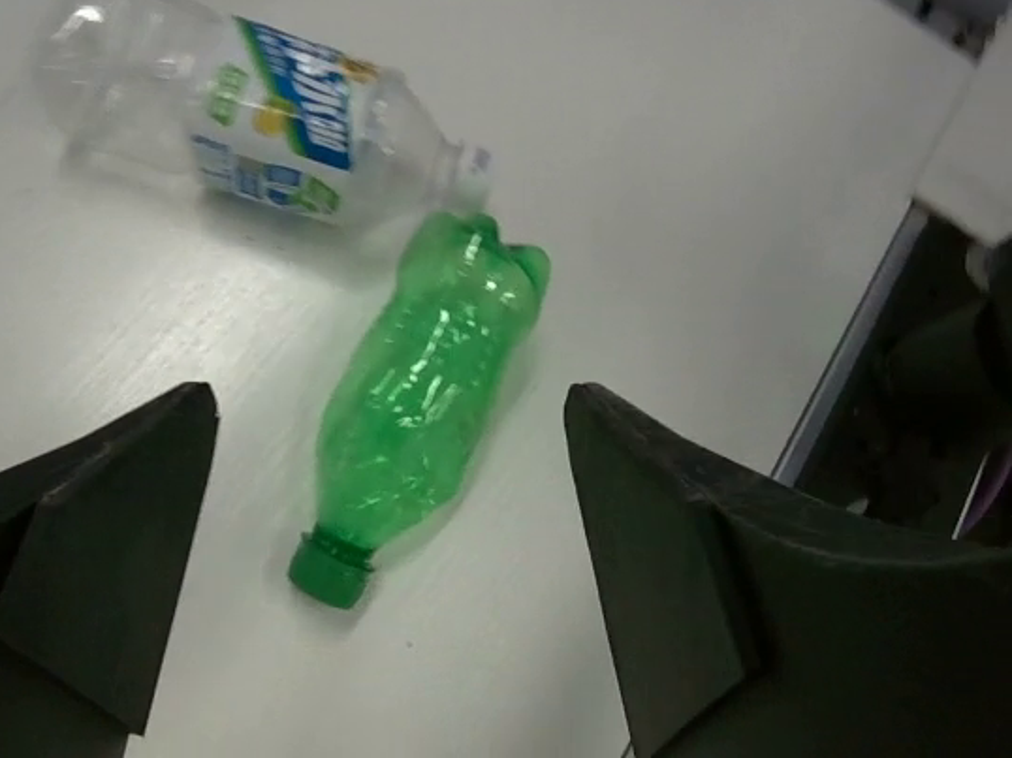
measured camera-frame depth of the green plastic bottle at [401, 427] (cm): 28.0
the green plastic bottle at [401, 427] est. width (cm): 5.8
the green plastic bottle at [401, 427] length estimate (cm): 15.1
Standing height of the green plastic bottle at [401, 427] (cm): 6.0
